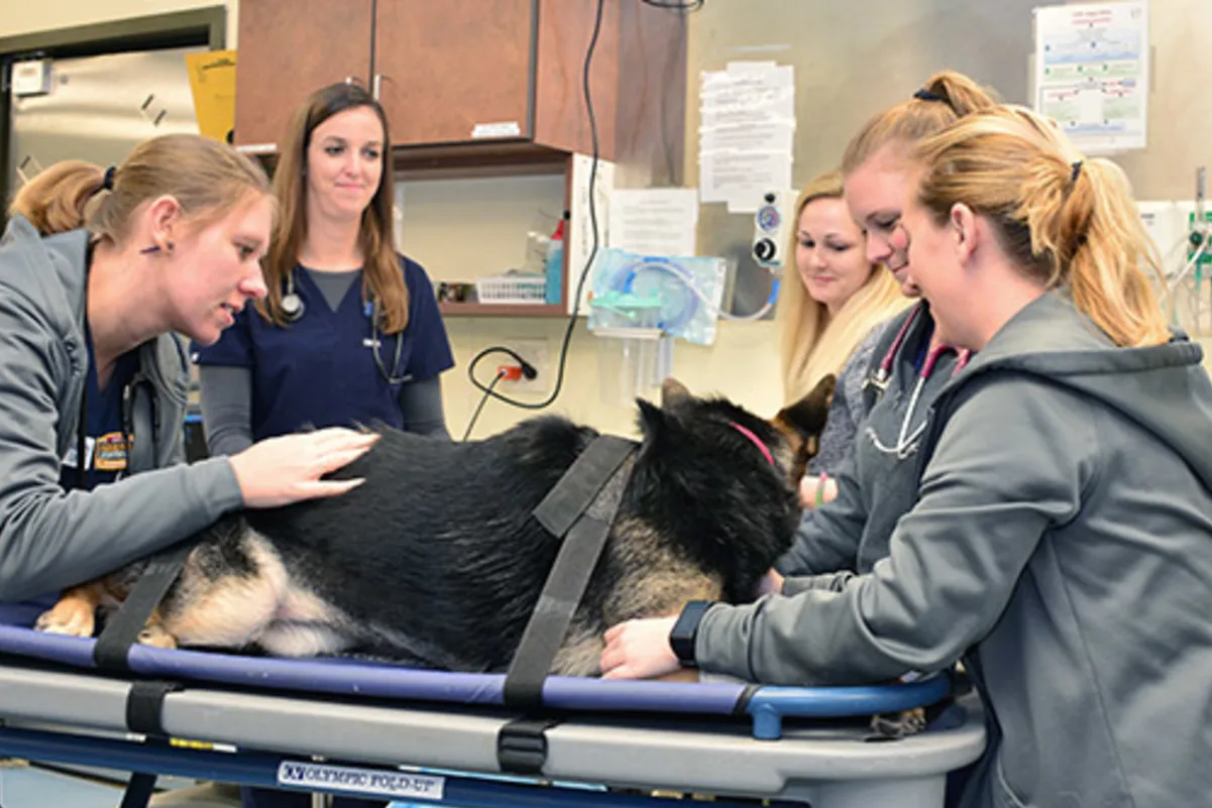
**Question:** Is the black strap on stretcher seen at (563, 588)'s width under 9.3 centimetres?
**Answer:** Yes.

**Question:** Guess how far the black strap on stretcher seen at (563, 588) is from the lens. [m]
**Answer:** The distance from the camera to the black strap on stretcher seen at (563, 588) is 1.960 metres.

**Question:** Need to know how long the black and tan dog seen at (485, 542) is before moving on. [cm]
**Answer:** The real-world length of the black and tan dog seen at (485, 542) comes to approximately 93.7 centimetres.

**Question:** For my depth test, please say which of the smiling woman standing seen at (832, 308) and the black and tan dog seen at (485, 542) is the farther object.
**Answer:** As for the smiling woman standing seen at (832, 308) and the black and tan dog seen at (485, 542), the farther away is the smiling woman standing.

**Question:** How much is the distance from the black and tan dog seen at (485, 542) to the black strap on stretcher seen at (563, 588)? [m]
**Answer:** The direct distance between the black and tan dog seen at (485, 542) and the black strap on stretcher seen at (563, 588) works out to 0.179 metres.

